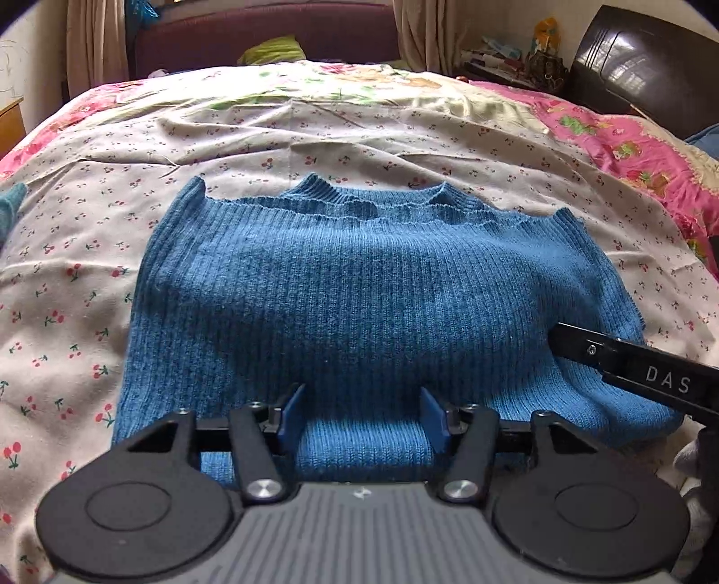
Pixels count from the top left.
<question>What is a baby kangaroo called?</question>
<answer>A joey</answer>
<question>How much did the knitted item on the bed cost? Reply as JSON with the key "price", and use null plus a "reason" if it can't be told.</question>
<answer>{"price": null, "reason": "The photo does not show what it cost."}</answer>
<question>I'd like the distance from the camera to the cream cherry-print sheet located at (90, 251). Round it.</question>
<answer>21 centimetres</answer>
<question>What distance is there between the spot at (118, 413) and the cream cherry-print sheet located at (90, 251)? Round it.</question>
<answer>18 centimetres</answer>
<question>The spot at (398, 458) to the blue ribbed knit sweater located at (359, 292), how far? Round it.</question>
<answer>8 centimetres</answer>
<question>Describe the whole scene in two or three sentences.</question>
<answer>A blue ribbed knit garment lies on a bed covered with pale fabric that has a small cherry print, with pink floral bedding around it. Dark gripper parts reach in from the bottom of the view, and another dark device marked DAS comes in from the right. Behind the bed are curtains, a dark red padded surface and some clutter.</answer>
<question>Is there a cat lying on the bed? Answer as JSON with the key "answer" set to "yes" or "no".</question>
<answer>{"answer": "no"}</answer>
